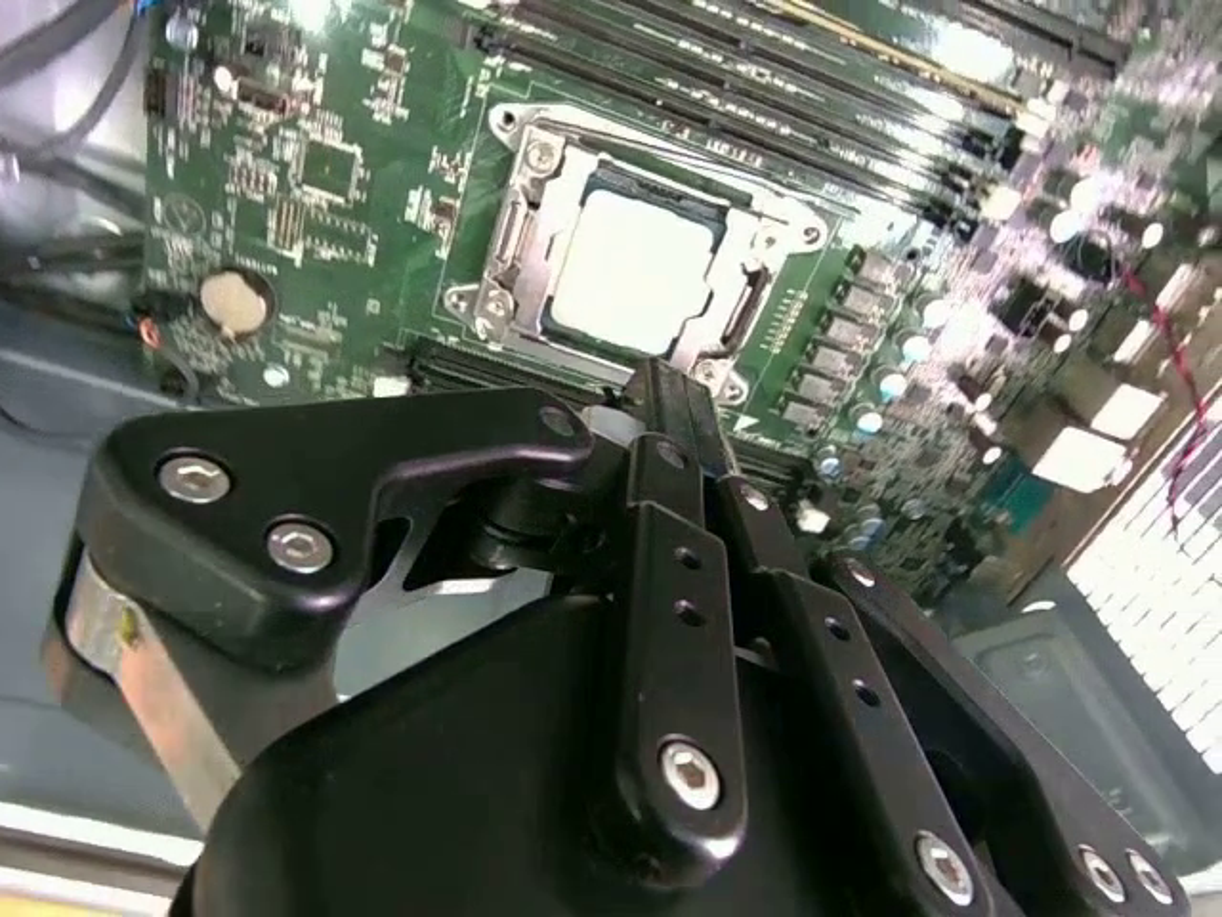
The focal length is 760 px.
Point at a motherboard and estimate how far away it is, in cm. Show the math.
Position in the image: (308, 172)
Edges: (157, 298), (1198, 298)
Size in pixels = 1198 - 157 = 1041 px
True size: about 31.2 cm
Distance from the camera = focal length * true size / size in pixels = 760 * 31.2 / 1041 = 22.8 cm
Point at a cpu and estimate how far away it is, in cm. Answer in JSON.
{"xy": [629, 268], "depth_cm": 22.3}
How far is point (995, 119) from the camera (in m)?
0.202
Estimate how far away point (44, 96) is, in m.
0.221
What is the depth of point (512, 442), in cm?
10.2
